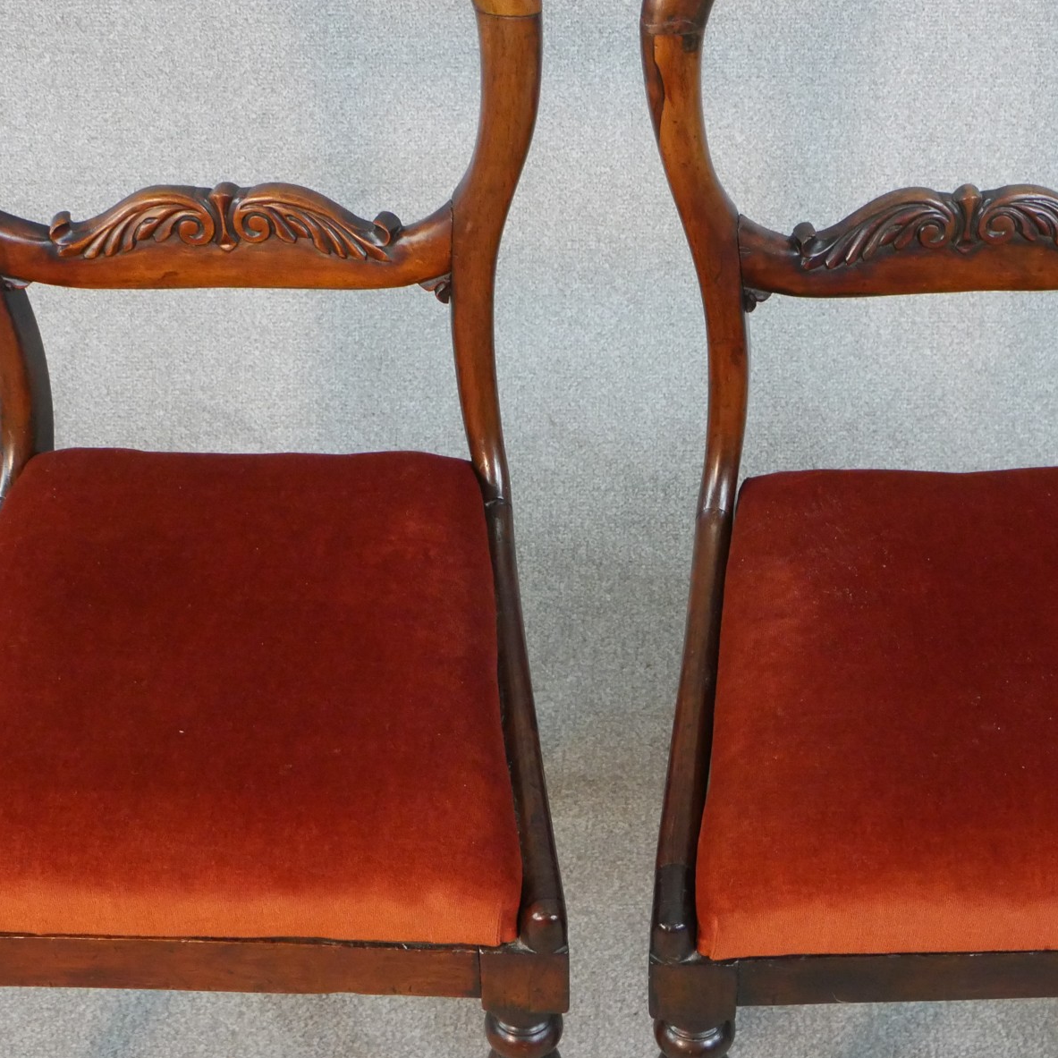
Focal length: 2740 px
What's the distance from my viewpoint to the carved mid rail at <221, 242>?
176 centimeters.
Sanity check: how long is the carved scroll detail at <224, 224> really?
22 centimeters.
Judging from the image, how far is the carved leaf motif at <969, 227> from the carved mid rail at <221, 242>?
48 centimeters.
